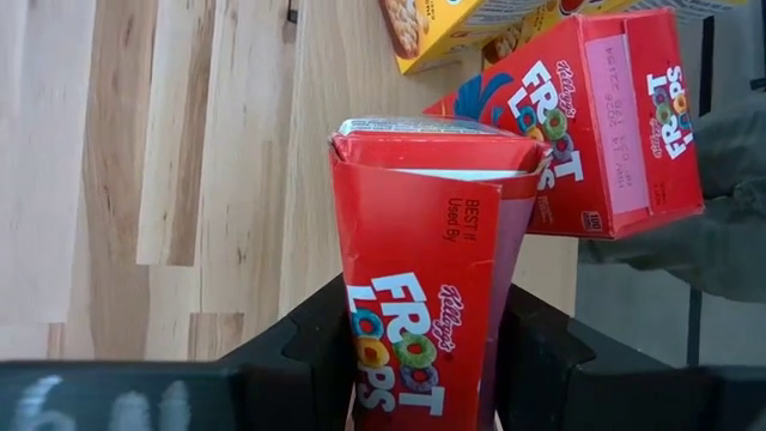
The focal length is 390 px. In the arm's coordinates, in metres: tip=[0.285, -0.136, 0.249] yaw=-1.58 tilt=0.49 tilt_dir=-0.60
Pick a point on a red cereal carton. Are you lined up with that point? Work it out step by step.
Red cereal carton: pixel (418, 275)
Going straight down, the gripper lands at: (316, 253)
Offset right in the picture ≈ -0.016 m, ignoring height (the point only appears right of the landing spot because of the viewpoint)
Offset up in the picture ≈ 0.007 m, ignoring height (the point only appears below the landing spot because of the viewpoint)
Picture right, in the arm's axes = (cos(yaw), sin(yaw)) = (cos(-1.58), sin(-1.58)) = (-0.009, -1.000)
Picture up, in the arm's axes = (-sin(yaw), cos(yaw)) = (1.000, -0.009)
Move = offset right · picture right + offset up · picture up = -0.016 · (-0.009, -1.000) + 0.007 · (1.000, -0.009) = (0.007, 0.016) m
New position = tip + move = (0.285, -0.136) + (0.007, 0.016) = (0.292, -0.120) m
Length of the move = √(0.007² + 0.016²) = 0.017 m
Lined up (within 0.02 m)? 0.017 < 0.02, so yes
